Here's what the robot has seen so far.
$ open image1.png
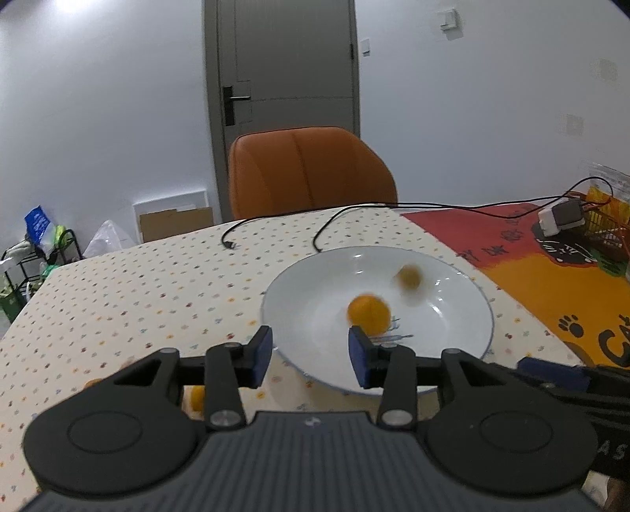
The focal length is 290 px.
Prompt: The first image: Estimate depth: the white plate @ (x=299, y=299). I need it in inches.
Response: 11.5 inches

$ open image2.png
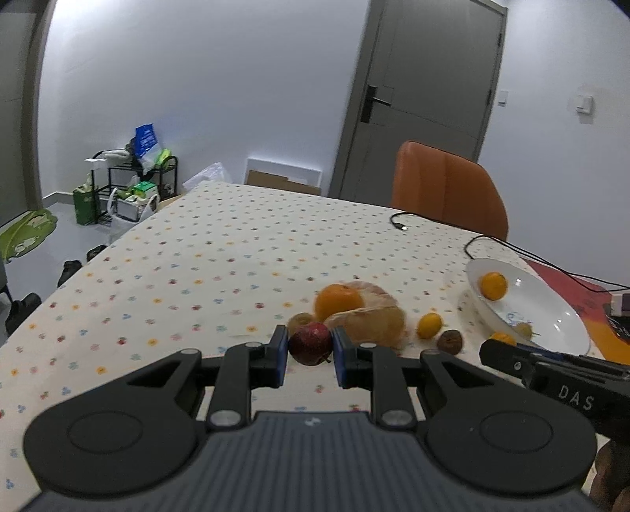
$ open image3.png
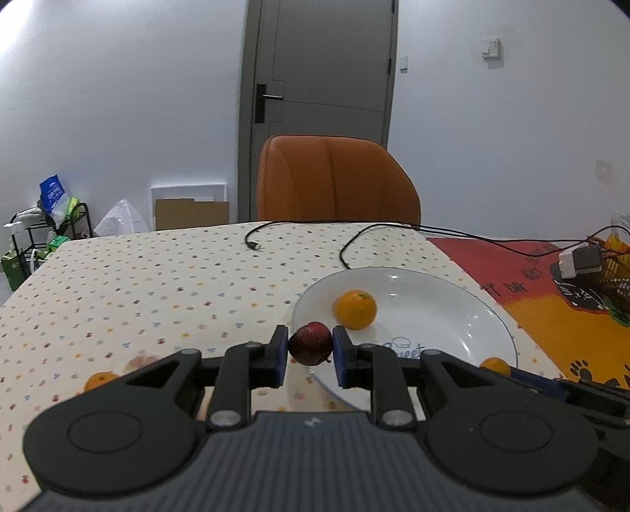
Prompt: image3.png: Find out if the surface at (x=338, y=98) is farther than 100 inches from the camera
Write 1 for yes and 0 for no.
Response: 0

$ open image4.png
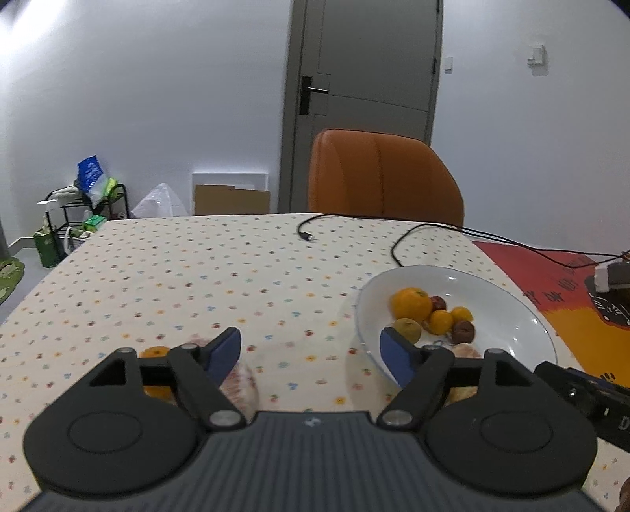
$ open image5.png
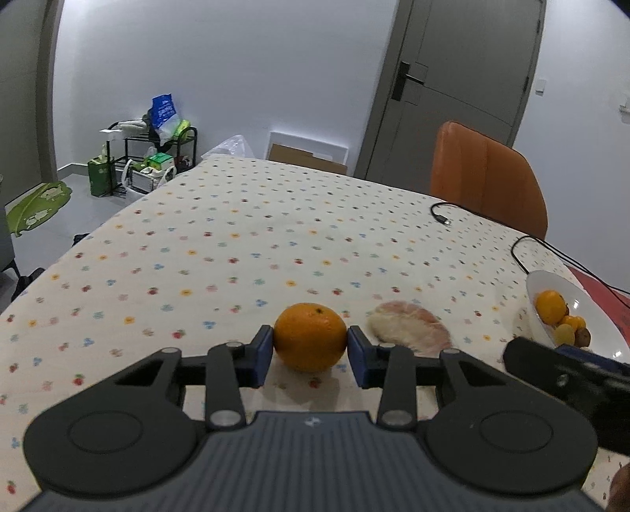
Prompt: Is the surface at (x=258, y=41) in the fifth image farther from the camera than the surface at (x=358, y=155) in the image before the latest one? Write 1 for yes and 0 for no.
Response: 1

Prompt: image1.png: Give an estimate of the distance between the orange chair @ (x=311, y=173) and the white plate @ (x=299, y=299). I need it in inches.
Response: 20.2 inches

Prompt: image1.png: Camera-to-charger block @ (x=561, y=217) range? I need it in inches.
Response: 16.5 inches

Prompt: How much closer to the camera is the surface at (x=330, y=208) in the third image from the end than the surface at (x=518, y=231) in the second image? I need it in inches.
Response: 18.2 inches

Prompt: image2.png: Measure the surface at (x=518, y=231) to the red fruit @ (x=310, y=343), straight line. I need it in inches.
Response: 57.7 inches

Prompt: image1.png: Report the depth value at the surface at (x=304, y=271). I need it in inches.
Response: 12.2 inches

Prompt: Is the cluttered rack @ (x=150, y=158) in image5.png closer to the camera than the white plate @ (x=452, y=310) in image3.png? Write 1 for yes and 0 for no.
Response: 0

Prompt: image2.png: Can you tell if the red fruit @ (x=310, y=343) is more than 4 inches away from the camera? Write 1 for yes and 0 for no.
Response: 1

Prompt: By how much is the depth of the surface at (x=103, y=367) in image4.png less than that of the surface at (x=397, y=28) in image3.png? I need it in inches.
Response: 49.0 inches

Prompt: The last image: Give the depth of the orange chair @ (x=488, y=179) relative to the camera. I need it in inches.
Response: 24.9 inches

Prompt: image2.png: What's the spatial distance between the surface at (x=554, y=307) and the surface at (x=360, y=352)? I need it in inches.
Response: 15.9 inches

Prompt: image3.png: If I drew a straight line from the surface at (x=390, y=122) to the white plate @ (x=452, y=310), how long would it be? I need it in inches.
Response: 64.6 inches

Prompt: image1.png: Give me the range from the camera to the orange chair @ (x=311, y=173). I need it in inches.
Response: 28.7 inches

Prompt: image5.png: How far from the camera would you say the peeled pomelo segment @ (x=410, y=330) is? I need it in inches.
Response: 7.7 inches

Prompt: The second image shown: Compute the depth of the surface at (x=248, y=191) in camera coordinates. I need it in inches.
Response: 21.2 inches

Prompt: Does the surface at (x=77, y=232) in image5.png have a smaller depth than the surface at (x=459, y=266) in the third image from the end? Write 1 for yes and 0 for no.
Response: 0

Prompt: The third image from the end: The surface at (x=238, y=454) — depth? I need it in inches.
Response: 1.8 inches

